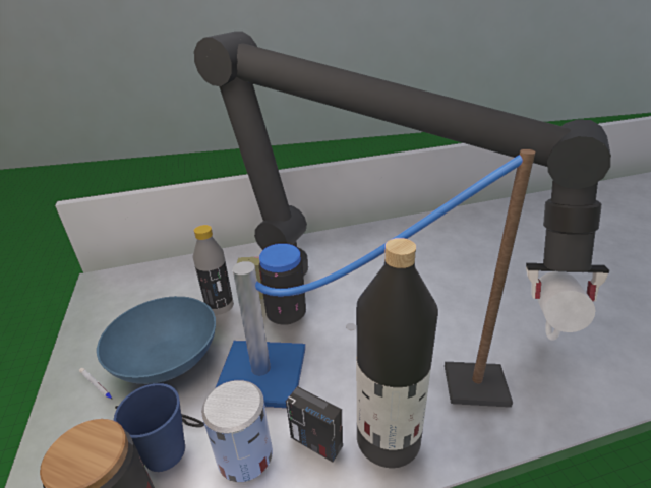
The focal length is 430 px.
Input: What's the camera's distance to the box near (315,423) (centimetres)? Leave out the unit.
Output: 53.4
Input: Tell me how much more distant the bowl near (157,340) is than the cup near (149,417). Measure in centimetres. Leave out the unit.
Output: 17.9
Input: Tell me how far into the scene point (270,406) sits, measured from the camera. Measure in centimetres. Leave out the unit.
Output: 63.2
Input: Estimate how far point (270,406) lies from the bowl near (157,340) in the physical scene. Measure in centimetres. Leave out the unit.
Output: 25.9
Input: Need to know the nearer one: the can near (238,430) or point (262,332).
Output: can near (238,430)
